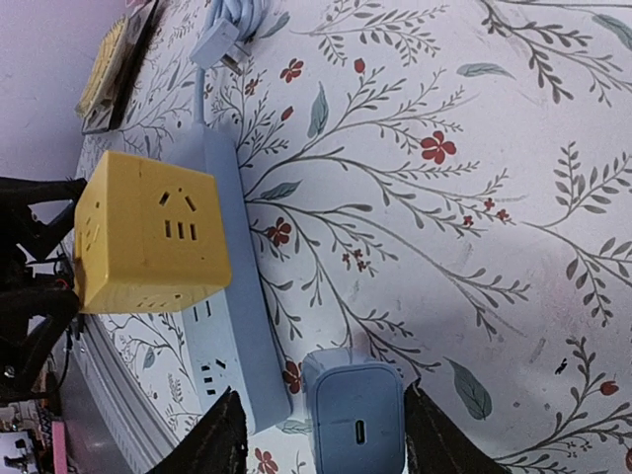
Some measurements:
Operator: What's the z-distance of the spot at (497, 256) from the camera?
[a] 11 centimetres
[b] 15 centimetres
Robot: a
Operator: Which of the spot at (82, 233) or the small blue charger at (357, 420) is the shorter distance from the camera?
[a] the spot at (82, 233)
[b] the small blue charger at (357, 420)
Robot: b
Operator: The spot at (305, 289) is less than 30 centimetres from camera, true?
[a] No
[b] Yes
Robot: b
Operator: The spot at (555, 247) or the spot at (441, 124), farther from camera?
[a] the spot at (441, 124)
[b] the spot at (555, 247)
Robot: a
Operator: How much distance separates the camera from the spot at (215, 348)?
[a] 30 centimetres
[b] 15 centimetres
[c] 8 centimetres
Robot: b
Operator: Estimate the real-world distance between the small blue charger at (357, 420) and the spot at (531, 55).
[a] 15 centimetres
[b] 56 centimetres
[c] 28 centimetres
Robot: a
Operator: How far is it from the spot at (82, 233) over to the spot at (305, 289)?
[a] 1 centimetre
[b] 11 centimetres
[c] 3 centimetres
[d] 5 centimetres
Robot: b
Operator: depth of the spot at (531, 55)
[a] 10 centimetres
[b] 15 centimetres
Robot: a
